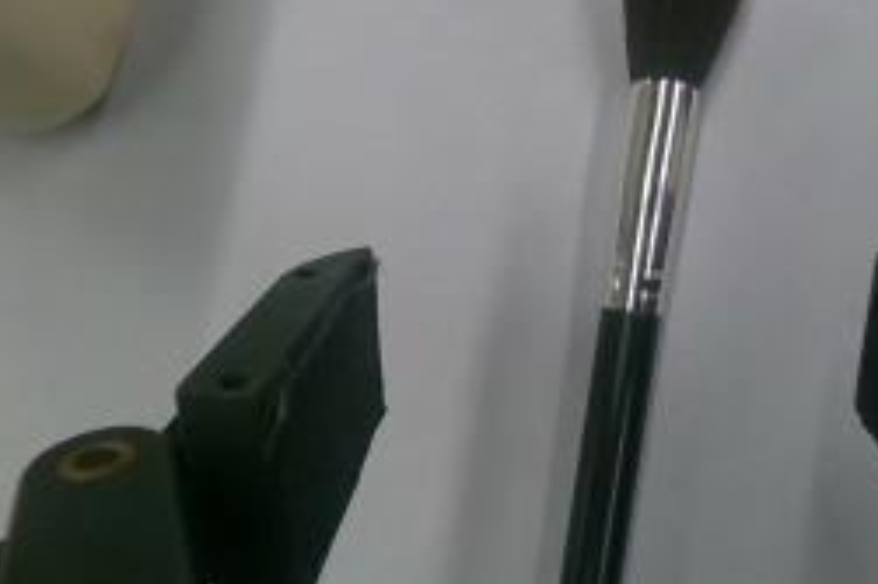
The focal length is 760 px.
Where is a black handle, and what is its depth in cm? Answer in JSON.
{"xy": [624, 330], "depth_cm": 14.8}
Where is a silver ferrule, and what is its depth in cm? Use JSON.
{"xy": [666, 99], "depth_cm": 15.2}
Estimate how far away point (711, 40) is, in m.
0.150
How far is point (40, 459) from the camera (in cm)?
6.8
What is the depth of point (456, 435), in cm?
16.0
